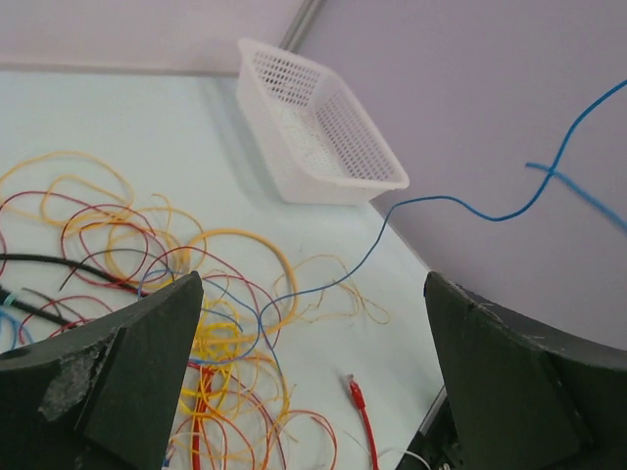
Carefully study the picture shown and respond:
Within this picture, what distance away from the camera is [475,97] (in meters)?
0.694

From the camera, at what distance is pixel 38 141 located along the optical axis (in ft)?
1.501

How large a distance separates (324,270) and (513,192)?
15.44 inches

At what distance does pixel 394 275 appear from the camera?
2.259 feet

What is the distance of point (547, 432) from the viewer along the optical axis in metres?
0.072

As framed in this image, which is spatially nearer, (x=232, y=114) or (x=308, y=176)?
(x=308, y=176)

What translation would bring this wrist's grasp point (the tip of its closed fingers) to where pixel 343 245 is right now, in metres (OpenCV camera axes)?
(0.048, -0.005, 0.512)

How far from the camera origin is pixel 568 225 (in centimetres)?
66.9

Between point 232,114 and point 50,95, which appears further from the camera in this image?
point 232,114

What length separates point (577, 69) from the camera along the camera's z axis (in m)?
0.597

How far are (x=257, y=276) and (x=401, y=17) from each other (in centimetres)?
57.3

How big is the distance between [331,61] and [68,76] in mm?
515

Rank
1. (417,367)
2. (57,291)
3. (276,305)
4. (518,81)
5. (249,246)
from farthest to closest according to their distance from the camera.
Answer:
(518,81) → (417,367) → (249,246) → (276,305) → (57,291)

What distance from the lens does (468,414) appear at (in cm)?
10.9

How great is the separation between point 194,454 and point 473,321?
1.116 ft

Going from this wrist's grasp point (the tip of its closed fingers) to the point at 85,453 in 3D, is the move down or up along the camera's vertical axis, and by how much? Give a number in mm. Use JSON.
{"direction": "down", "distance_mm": 26}

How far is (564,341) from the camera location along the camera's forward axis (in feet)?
0.273

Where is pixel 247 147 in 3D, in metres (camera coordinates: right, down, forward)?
(-0.123, -0.161, 0.678)

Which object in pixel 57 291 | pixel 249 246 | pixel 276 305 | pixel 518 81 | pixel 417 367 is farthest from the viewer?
pixel 518 81

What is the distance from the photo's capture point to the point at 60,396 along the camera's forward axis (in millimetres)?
68

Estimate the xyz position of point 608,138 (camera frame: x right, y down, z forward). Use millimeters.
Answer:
(463, -158, 600)

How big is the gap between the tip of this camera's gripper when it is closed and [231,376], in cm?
30.9

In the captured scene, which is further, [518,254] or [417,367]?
[518,254]

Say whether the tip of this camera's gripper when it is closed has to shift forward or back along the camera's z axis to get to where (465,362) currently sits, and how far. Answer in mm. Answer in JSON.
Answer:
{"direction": "back", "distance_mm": 39}

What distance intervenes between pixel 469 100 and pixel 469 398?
705mm

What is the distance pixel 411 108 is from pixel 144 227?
0.561m

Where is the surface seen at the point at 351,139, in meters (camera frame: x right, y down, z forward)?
(0.071, -0.204, 0.794)
